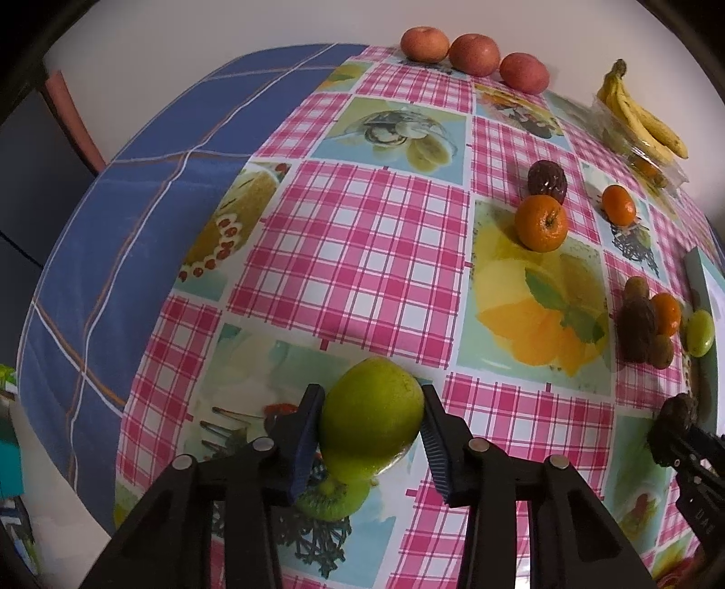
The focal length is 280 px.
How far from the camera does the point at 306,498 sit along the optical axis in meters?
0.107

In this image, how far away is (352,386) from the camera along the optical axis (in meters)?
0.096

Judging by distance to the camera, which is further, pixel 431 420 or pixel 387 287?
pixel 387 287

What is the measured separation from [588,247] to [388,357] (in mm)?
179

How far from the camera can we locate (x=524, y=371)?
0.129 metres

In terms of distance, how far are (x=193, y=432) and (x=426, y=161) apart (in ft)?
0.753

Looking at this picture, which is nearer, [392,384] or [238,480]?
[238,480]

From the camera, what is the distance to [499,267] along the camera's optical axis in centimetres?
15.0

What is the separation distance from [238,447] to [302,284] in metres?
0.090

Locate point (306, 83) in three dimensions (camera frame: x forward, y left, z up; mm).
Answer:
(235, 72, 278)

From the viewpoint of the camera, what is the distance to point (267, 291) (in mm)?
143

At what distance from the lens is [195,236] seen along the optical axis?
0.158m

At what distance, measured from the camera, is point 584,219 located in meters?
0.169

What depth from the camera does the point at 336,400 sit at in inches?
3.73

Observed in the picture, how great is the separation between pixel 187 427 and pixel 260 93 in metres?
0.350

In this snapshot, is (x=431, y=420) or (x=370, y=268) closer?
(x=431, y=420)

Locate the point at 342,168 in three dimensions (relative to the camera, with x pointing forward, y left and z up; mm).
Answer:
(175, 17, 106)

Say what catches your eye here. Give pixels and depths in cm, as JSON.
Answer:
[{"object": "green pear", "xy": [372, 415], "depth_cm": 8.9}]
